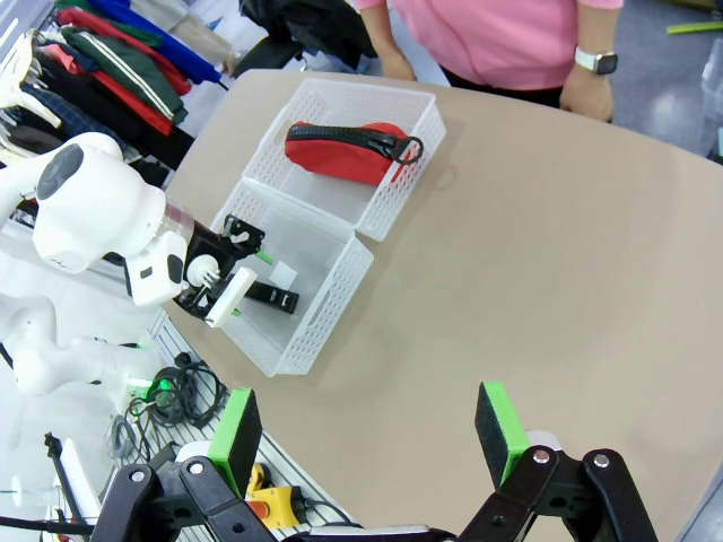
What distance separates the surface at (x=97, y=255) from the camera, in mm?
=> 387
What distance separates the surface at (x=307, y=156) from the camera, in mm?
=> 613
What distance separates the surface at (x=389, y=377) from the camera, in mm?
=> 496
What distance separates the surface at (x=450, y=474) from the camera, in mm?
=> 416
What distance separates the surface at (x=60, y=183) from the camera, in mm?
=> 308
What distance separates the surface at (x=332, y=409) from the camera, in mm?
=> 522
